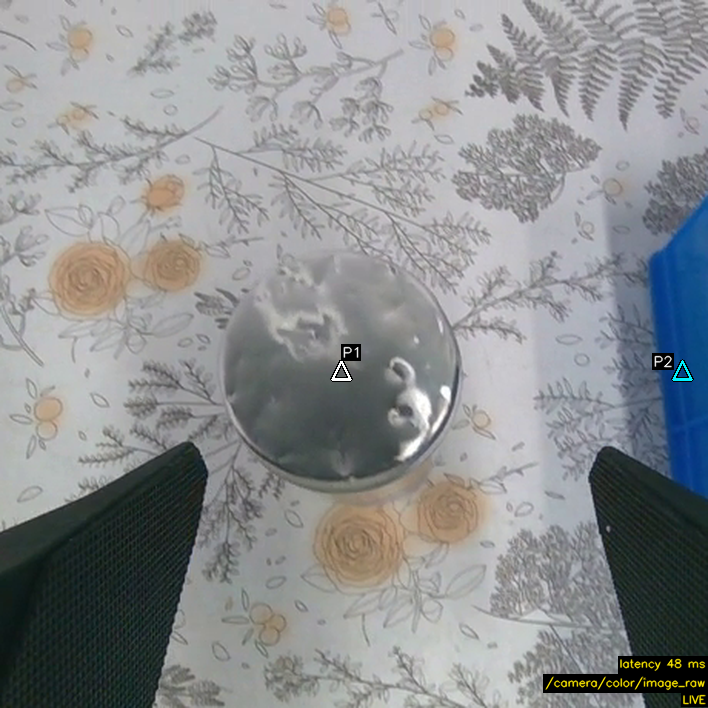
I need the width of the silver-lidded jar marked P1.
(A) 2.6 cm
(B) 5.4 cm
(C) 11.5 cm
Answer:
B
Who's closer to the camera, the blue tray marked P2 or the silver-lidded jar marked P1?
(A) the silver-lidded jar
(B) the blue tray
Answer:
A
